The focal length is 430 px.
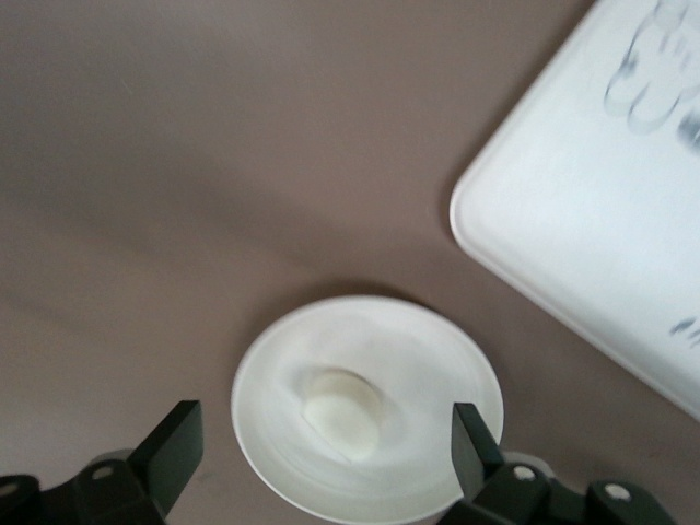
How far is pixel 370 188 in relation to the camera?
0.922ft

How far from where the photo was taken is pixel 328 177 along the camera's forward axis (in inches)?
11.04

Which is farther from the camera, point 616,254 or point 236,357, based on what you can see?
point 236,357

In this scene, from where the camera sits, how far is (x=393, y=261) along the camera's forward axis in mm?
296

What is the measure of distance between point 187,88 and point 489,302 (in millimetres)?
247

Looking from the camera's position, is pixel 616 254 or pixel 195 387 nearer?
pixel 616 254

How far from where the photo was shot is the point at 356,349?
0.314m

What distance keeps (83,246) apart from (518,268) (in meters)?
0.310

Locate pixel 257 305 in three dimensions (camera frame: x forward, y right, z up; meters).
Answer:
(0.313, -0.071, -0.028)

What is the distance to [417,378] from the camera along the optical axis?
318mm

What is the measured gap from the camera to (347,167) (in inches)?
10.93

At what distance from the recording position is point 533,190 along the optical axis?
27.0cm

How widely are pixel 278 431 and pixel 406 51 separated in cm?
28.8

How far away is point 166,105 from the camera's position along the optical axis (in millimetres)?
272

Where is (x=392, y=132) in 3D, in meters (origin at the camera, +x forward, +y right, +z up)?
(0.269, 0.025, 0.085)

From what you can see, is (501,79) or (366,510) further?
(366,510)

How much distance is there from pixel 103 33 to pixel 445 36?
0.692ft

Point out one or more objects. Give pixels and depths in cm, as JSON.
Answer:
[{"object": "bun", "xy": [341, 411], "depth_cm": 33.2}, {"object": "tray", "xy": [591, 241], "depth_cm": 27.9}, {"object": "plate", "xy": [438, 361], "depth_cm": 31.2}]
